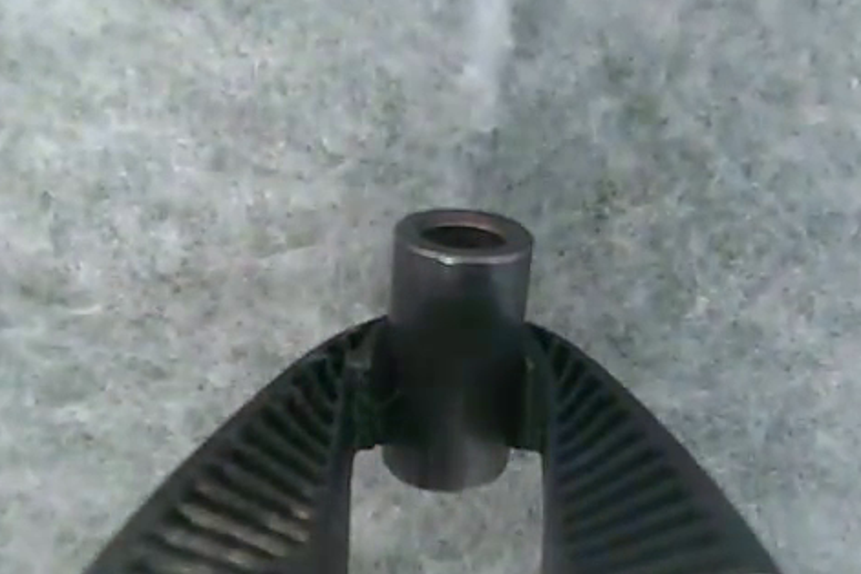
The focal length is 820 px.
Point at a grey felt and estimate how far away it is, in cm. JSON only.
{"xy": [733, 30], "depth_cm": 14.2}
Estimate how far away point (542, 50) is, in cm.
14.1
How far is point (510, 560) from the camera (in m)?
0.145
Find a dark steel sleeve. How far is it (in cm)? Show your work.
Position in the image: (452, 353)
Endpoints: (442, 491), (464, 210)
Size in pixels = √((464 − 442)² + (491 − 210)²) = 282 px
Physical size ≈ 4.1 cm
Distance from the camera = focal length × physical size ÷ size in pixels = 820 × 4.1 ÷ 282 = 11.9 cm
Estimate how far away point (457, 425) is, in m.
0.116
